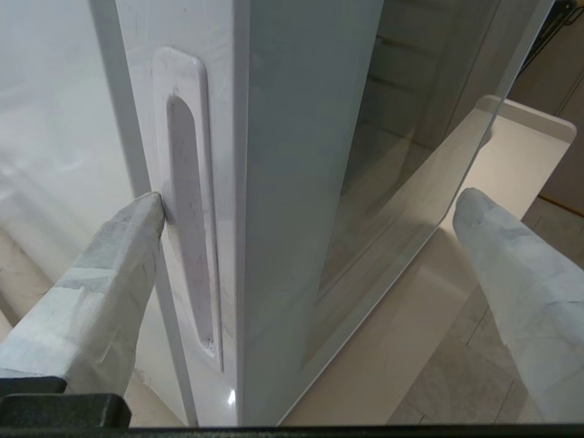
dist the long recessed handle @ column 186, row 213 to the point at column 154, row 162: 23 millimetres
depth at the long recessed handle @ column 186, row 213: 147 millimetres
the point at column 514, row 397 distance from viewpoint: 1323 millimetres
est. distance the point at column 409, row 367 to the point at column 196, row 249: 304 millimetres
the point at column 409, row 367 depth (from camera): 386 millimetres
